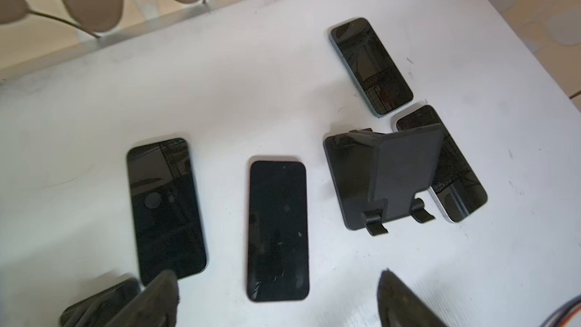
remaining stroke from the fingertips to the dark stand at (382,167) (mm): 119
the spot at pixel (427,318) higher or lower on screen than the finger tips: lower
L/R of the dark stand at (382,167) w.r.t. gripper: right
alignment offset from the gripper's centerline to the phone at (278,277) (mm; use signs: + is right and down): (-1, 153)
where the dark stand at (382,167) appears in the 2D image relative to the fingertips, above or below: above
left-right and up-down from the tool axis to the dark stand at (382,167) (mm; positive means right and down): (92, 21)
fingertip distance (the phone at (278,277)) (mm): 191
